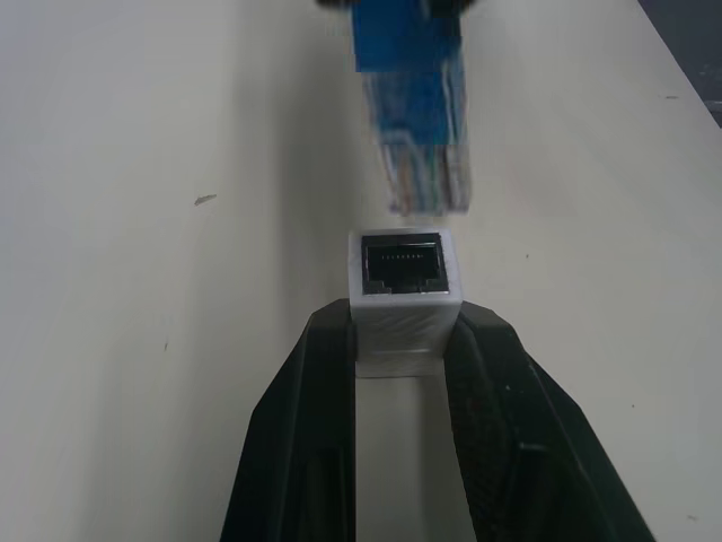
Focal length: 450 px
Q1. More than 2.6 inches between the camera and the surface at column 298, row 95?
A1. yep

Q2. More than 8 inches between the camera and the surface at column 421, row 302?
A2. nope

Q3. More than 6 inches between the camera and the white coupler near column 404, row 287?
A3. nope

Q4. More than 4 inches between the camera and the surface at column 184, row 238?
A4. yep

